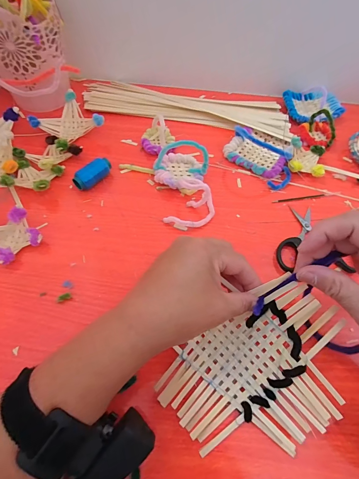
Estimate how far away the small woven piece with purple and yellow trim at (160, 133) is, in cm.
41.6
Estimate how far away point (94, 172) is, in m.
0.368
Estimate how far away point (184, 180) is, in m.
0.334
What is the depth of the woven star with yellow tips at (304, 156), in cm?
41.1
